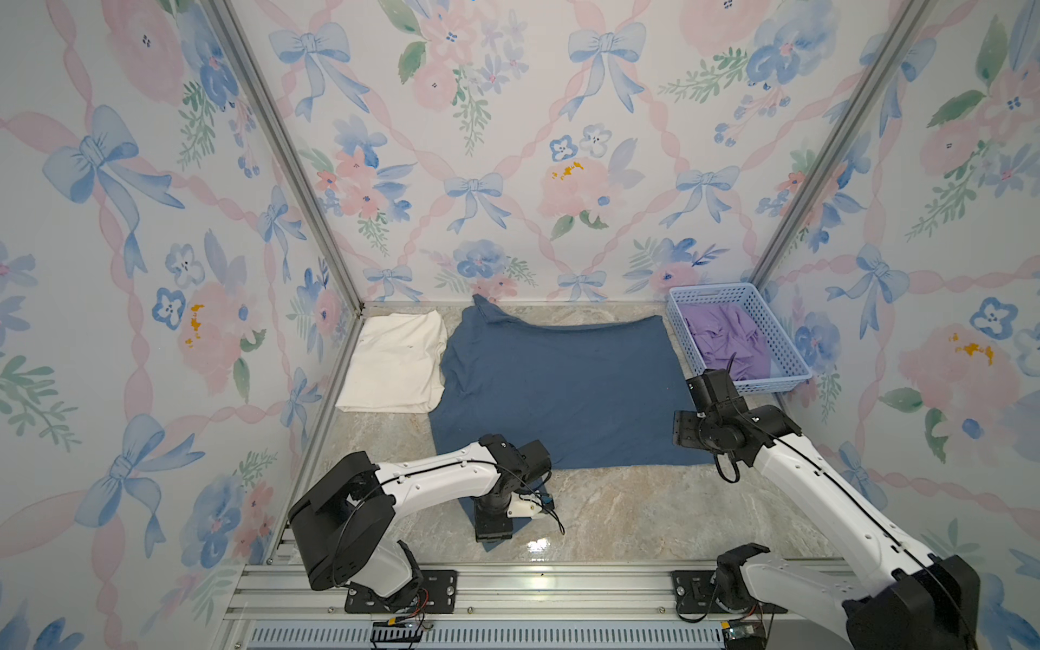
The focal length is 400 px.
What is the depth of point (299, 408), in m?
0.977
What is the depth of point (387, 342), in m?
1.116
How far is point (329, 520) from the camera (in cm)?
45.6
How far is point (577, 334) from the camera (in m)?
1.157
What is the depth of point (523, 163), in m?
0.940
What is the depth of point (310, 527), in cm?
45.2
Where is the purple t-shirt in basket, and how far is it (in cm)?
(721, 333), 113.1 cm
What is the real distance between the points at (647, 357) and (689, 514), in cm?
41.7
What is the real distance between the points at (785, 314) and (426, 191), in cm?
98.8
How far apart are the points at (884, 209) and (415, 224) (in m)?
1.023
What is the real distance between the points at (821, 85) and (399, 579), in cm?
119.5
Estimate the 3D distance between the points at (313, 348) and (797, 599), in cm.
110.1
